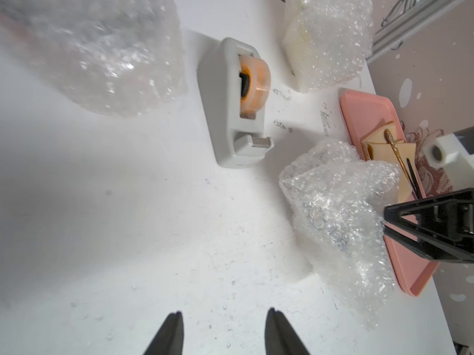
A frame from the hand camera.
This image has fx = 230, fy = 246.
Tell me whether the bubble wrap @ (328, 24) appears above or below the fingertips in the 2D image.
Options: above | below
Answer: above
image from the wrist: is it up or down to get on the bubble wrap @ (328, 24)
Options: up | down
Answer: up
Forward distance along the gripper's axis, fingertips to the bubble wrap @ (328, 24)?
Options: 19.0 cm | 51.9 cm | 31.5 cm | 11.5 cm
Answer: 31.5 cm
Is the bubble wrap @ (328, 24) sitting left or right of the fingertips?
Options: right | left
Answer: right
